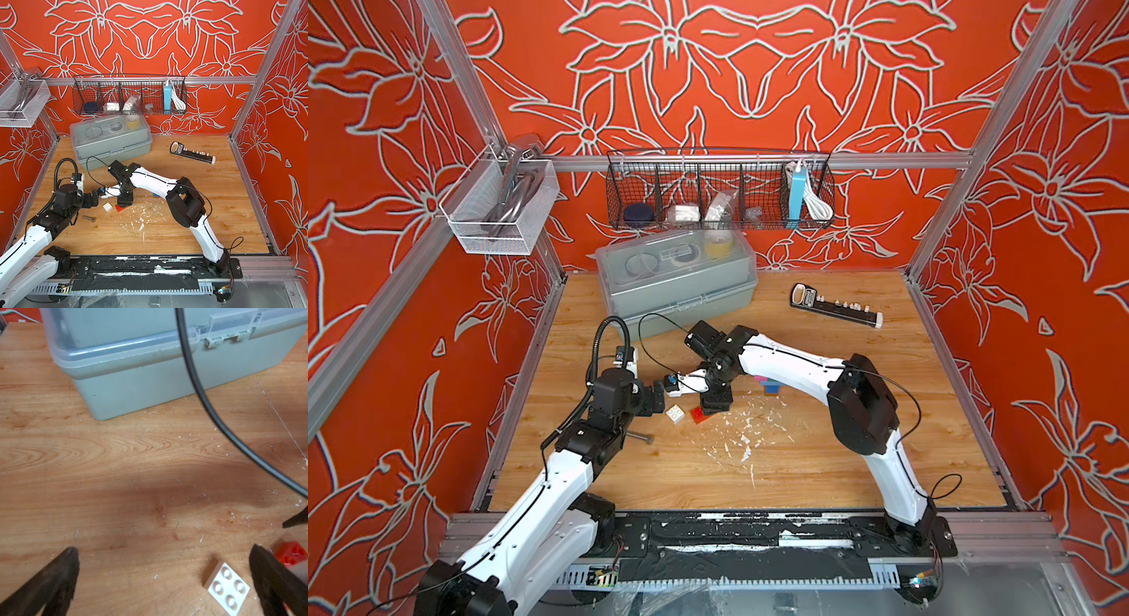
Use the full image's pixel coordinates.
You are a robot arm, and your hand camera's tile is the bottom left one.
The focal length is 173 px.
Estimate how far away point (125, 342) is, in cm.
18.7
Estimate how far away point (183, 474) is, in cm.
25.2
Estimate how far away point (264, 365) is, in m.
0.348
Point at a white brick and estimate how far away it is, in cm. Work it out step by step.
Location: (227, 587)
Endpoints: (216, 600), (240, 576)
Size in the image = √((240 − 216)² + (600 − 576)²) = 34 px
Actual size ≈ 3.3 cm
Distance = focal length × actual size ÷ size in the image = 173 × 3.3 ÷ 34 = 16.8 cm
